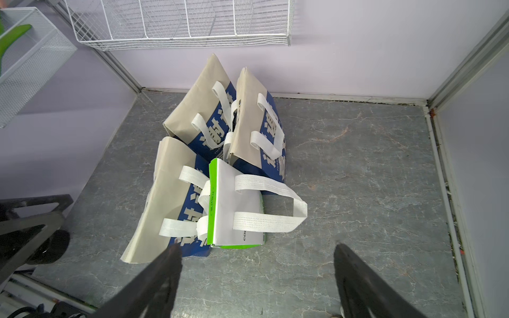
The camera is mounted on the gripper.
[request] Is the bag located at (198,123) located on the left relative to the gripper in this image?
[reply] Yes
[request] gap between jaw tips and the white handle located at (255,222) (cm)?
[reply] 18.1
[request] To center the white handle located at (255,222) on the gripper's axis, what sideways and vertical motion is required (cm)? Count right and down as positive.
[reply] -0.2, 11.8
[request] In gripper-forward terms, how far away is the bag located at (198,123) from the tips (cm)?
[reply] 32.7
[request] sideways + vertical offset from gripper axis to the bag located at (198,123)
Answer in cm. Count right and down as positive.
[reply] -13.2, 3.2
